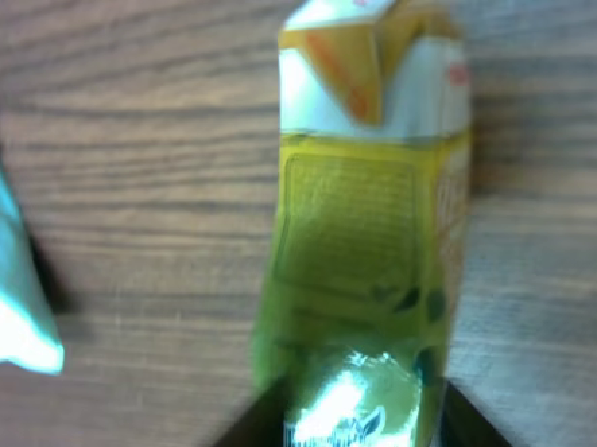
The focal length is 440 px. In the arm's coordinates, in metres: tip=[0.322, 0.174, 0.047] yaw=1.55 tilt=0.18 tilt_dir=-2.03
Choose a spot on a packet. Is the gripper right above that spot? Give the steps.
Packet: pixel (365, 267)
Where the gripper would land: (358, 400)
Offset right in the image ≈ 0.001 m
Offset up in the image ≈ 0.031 m
Image right, in the arm's axes = (cos(yaw), sin(yaw)) = (cos(1.55), sin(1.55)) = (0.021, 1.000)
Image up, in the arm's axes = (-sin(yaw), cos(yaw)) = (-1.000, 0.021)
Move = offset right * image right + offset up * image up = 0.001 * (0.021, 1.000) + 0.031 * (-1.000, 0.021) = (-0.031, 0.002) m
Target = tip + move = (0.322, 0.174) + (-0.031, 0.002) = (0.291, 0.176) m
Length of the move = sqrt((-0.031)^2 + 0.002^2) = 0.031 m
Lined up (within 0.02 m)? 0.031 >= 0.02, so no
